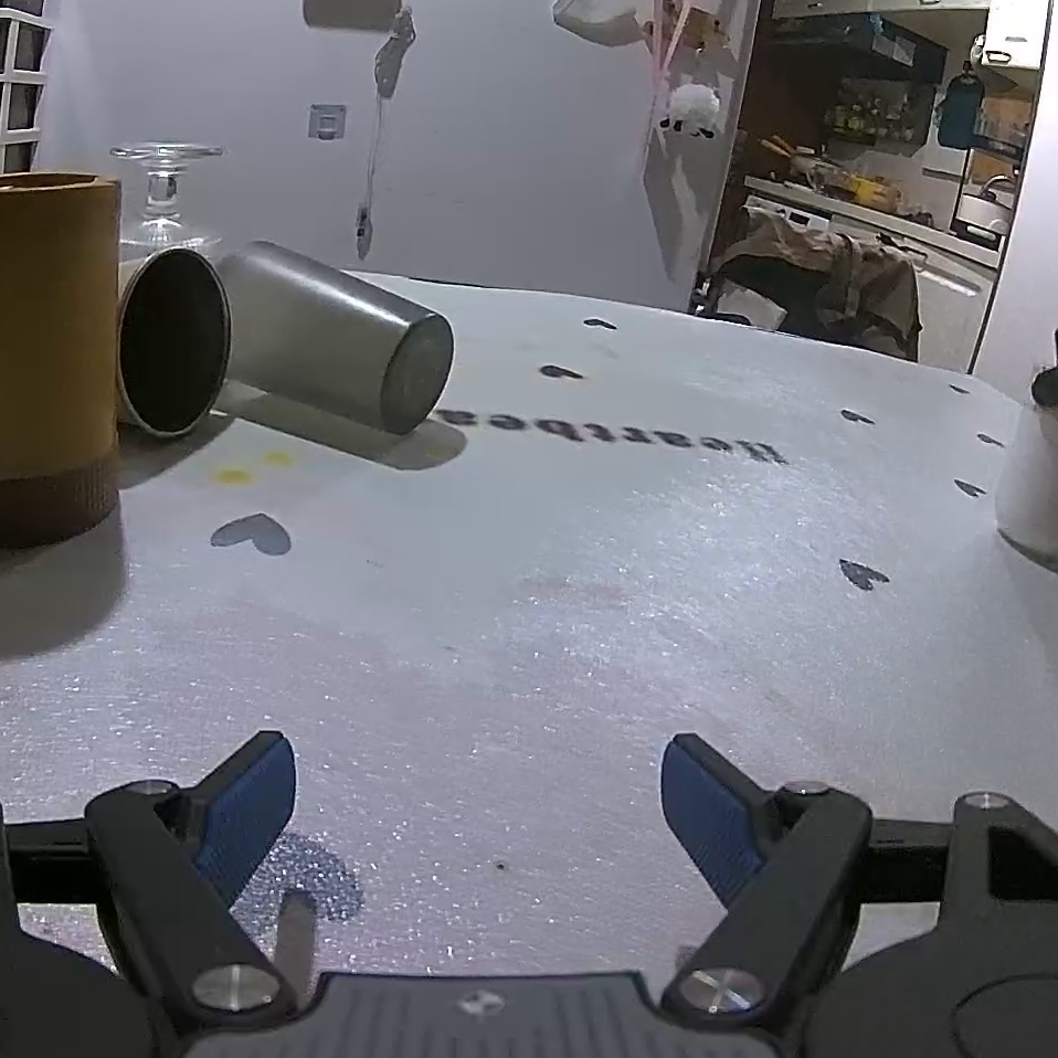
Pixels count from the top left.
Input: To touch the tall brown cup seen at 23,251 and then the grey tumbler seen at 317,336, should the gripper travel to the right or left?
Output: right
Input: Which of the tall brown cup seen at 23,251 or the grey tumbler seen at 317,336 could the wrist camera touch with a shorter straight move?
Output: the tall brown cup
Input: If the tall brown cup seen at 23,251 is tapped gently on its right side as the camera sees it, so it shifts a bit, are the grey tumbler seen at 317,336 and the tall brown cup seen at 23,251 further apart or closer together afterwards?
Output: further apart
